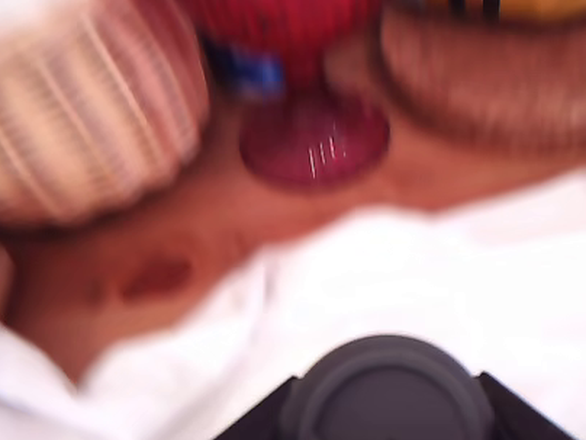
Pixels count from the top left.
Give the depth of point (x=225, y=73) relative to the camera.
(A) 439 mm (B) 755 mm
A

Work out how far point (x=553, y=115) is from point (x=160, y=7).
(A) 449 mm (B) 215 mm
B

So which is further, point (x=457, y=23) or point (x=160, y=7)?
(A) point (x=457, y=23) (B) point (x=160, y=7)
A

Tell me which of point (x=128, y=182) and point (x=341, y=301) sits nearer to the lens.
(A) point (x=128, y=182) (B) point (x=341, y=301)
B

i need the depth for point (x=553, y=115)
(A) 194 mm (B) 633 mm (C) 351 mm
C

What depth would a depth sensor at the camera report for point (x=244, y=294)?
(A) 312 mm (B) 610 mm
A

